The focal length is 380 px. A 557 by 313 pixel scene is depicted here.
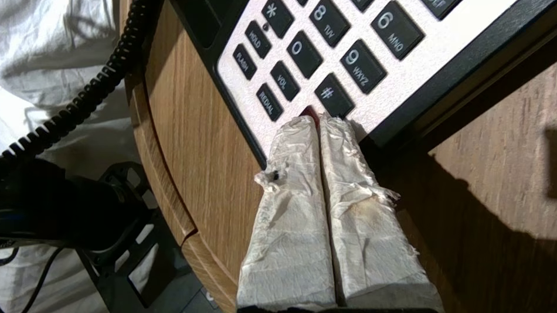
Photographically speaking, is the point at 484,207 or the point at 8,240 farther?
the point at 8,240

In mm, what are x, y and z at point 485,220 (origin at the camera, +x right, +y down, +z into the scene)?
(76, 23, 136)

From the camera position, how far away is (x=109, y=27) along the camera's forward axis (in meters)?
0.425

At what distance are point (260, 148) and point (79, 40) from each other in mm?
352

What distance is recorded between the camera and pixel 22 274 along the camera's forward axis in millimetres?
638

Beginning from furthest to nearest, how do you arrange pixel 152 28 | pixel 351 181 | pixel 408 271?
pixel 152 28 → pixel 351 181 → pixel 408 271

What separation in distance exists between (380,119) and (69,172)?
0.530m

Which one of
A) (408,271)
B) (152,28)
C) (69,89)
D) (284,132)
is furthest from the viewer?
(69,89)

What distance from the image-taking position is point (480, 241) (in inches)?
5.45

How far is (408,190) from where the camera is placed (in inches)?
6.11

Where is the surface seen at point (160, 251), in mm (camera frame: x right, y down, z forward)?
(-149, 120, 482)

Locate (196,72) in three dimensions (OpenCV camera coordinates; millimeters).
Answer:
(-51, -52, 235)

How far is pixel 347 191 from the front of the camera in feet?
0.308

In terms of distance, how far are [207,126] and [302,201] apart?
151 mm

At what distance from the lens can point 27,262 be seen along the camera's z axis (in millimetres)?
633

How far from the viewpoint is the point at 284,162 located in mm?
105

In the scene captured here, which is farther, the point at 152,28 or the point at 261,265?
the point at 152,28

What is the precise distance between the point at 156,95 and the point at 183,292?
0.267 m

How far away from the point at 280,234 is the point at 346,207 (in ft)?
0.058

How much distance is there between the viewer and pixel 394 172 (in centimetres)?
15.9

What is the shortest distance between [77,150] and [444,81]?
0.540 m

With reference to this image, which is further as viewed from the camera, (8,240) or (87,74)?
(87,74)

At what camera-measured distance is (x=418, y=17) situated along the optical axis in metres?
0.104
